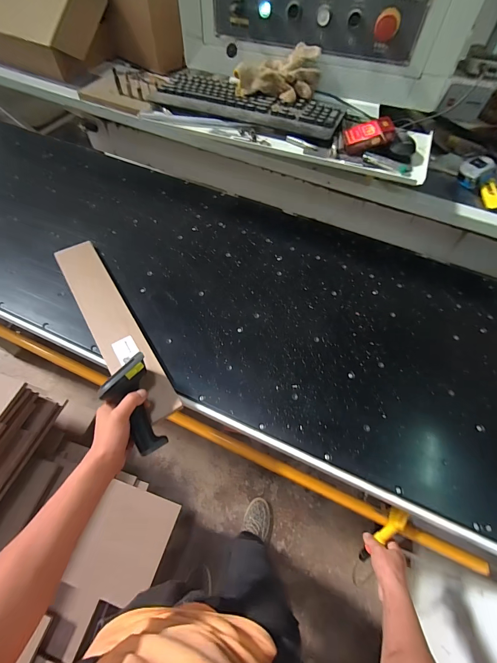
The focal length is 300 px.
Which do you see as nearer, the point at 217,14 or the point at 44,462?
the point at 217,14

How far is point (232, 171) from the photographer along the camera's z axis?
3.728 ft

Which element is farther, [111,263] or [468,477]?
[111,263]

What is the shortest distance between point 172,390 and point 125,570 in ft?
2.936

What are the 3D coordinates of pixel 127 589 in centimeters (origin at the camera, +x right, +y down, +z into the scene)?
(-40.5, 86.6, 99.7)

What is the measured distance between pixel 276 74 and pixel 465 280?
2.168 ft

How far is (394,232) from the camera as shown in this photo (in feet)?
3.487

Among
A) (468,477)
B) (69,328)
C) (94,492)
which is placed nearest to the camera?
(94,492)

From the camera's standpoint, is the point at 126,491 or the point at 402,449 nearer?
the point at 402,449

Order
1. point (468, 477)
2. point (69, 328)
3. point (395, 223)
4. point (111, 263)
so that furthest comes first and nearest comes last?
1. point (395, 223)
2. point (111, 263)
3. point (69, 328)
4. point (468, 477)

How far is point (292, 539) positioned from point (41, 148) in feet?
5.619

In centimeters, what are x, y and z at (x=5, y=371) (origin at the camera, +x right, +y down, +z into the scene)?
(-129.9, 21.3, 159.0)

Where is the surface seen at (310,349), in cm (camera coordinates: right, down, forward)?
(13.1, 3.9, 62.9)

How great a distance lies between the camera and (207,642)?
0.376 meters

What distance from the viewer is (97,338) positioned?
0.596m

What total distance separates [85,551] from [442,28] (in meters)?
1.668

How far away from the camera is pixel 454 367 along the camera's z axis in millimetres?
626

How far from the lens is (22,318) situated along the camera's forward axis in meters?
0.635

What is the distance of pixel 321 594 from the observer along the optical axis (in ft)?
3.812

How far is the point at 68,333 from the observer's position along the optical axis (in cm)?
62.3

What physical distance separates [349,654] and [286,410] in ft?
3.778

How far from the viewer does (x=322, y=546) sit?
1.238 meters

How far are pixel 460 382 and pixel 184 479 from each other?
3.947 ft
